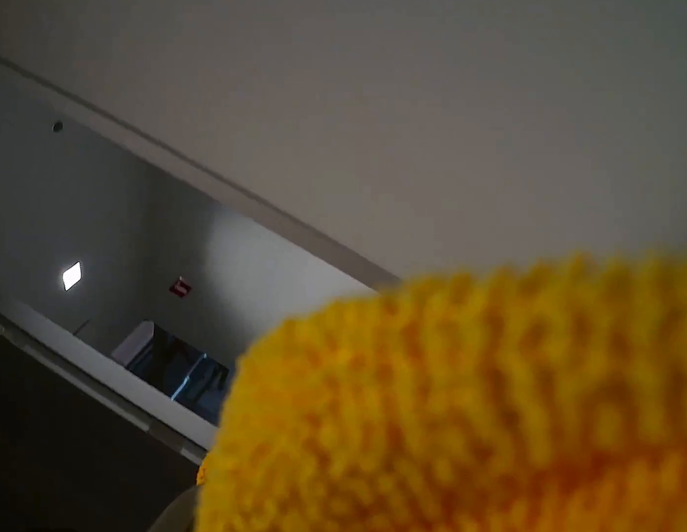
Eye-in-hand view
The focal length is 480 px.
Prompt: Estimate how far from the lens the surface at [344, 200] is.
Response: Depth: 55.9 centimeters.

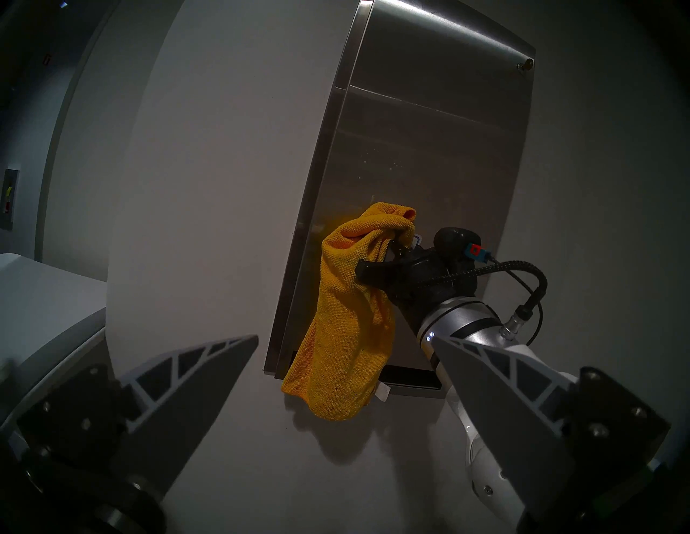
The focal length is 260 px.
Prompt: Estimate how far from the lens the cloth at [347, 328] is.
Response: Depth: 31.8 centimeters.

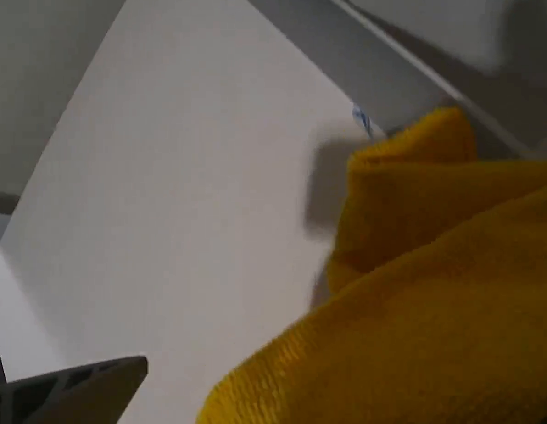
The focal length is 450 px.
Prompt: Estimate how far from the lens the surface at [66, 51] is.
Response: Depth: 47.0 centimeters.

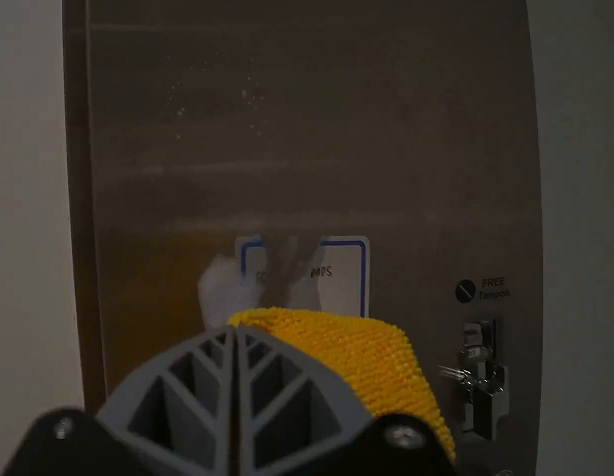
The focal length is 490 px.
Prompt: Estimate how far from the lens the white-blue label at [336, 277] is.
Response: Depth: 30.2 centimeters.

